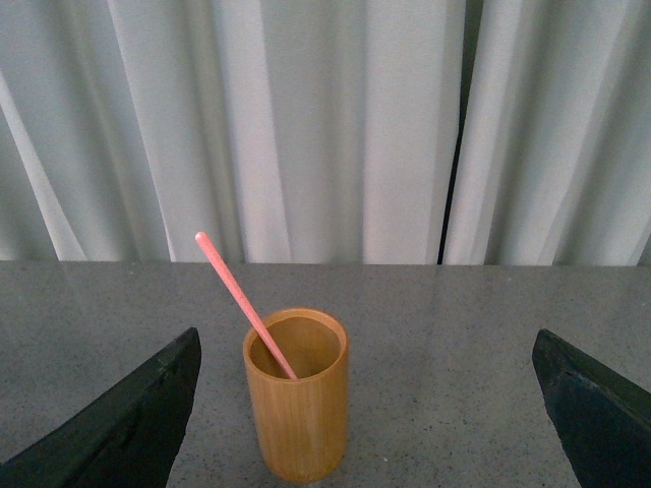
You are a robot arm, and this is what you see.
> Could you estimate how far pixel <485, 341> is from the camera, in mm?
Depth: 490 millimetres.
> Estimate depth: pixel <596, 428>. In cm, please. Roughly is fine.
About 8 centimetres from the camera.
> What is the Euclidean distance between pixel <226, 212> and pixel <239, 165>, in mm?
About 100 millimetres apart.
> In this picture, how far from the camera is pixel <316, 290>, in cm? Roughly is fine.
59 centimetres.
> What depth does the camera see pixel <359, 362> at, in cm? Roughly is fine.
That's 46 centimetres.
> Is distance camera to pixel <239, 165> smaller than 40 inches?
yes
